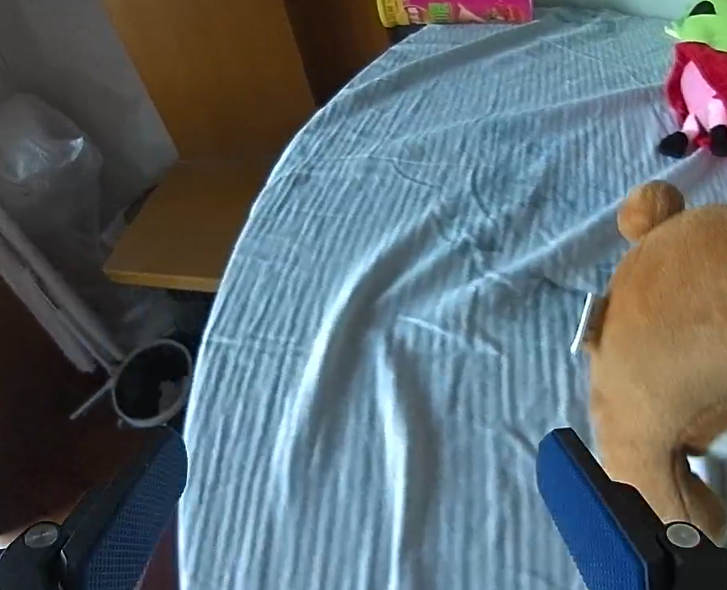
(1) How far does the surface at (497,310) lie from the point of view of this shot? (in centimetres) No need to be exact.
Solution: 31
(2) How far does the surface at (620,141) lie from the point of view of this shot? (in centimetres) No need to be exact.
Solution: 40
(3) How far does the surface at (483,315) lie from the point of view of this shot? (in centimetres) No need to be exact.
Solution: 31
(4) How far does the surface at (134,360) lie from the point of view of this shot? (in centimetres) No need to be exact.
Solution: 115
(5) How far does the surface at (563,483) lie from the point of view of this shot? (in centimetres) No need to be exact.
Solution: 9
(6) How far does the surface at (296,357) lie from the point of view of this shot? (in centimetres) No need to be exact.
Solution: 32
